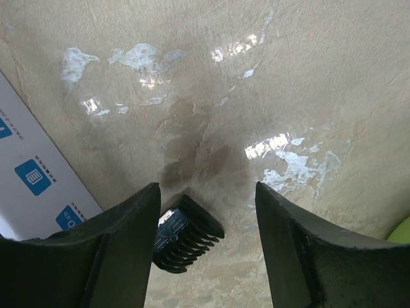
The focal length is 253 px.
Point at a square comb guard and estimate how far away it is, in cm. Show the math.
Pixel: (186, 244)
Opposite edges: (155, 264), (207, 212)
Size in the image = sqrt((207 - 155)^2 + (264 - 212)^2) = 74 px
True size ≈ 5.0 cm
Distance from the camera = focal length * true size / size in the image = 253 * 5.0 / 74 = 17.1 cm
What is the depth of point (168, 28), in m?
0.13
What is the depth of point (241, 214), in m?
0.17
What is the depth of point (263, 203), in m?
0.13
